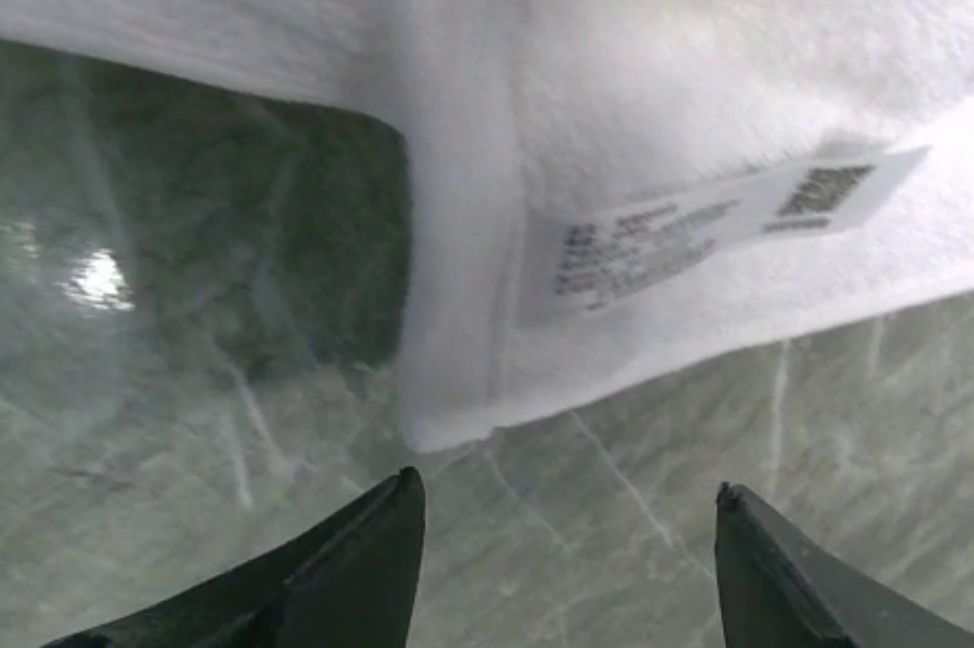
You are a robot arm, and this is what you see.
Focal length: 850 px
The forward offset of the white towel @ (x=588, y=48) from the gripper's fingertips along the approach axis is 3 centimeters.
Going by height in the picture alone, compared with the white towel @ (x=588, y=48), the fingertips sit lower.
